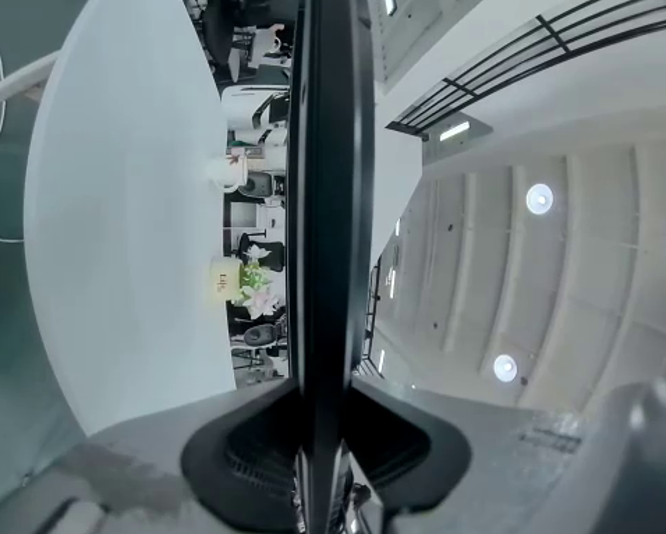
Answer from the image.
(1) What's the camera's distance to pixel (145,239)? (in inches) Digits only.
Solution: 8.2
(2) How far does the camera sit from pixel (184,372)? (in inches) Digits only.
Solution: 11.9
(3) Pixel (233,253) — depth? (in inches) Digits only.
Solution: 108.3
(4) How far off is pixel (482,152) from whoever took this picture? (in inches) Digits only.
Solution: 145.9
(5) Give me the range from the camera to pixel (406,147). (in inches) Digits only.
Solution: 135.6
